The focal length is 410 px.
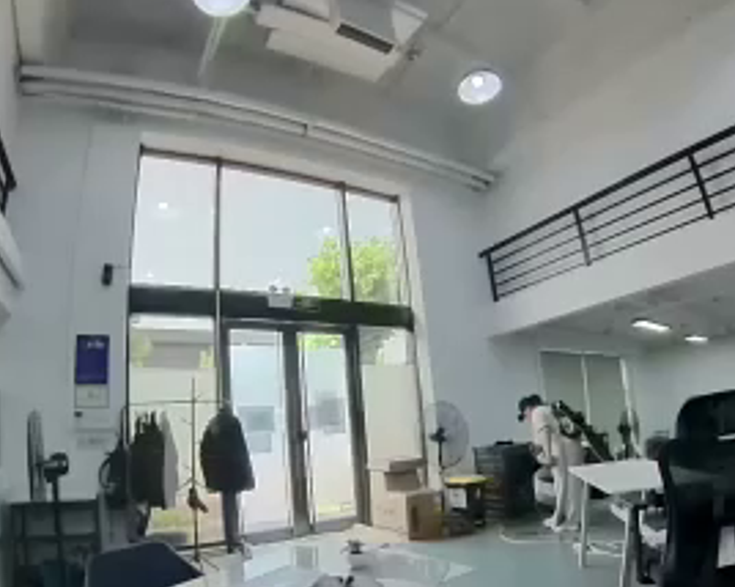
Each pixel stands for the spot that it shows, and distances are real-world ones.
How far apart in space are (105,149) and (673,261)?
6.219 m

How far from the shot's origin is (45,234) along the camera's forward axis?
3.463 metres

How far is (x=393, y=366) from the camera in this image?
540.2 cm

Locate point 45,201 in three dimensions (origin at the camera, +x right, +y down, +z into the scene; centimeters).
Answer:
(-319.6, -106.5, 355.9)

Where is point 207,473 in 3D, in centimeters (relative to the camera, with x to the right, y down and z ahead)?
(-150.8, 165.1, 344.4)

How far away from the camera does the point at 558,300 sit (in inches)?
205.31

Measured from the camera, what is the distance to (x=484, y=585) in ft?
8.004

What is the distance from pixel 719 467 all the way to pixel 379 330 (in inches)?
173.69

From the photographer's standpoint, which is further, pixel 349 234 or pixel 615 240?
pixel 349 234

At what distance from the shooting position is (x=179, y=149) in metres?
4.773

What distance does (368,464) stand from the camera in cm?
461.5

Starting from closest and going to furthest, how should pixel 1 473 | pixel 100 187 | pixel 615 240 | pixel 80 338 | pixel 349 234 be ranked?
pixel 1 473 < pixel 80 338 < pixel 100 187 < pixel 615 240 < pixel 349 234

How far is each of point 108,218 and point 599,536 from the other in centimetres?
573.8

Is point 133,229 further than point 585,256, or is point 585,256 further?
point 585,256

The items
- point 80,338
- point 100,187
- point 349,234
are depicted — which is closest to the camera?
point 80,338

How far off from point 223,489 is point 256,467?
0.720 m

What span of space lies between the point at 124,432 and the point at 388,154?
4739 millimetres

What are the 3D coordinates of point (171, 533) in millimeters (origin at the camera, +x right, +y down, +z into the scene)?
(-1895, 2259, 3276)

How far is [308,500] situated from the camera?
4.181 metres

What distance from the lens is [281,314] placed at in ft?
15.707

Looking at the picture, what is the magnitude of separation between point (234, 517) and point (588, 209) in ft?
18.126

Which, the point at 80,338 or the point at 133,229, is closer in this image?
the point at 80,338

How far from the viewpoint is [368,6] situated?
407.5 cm
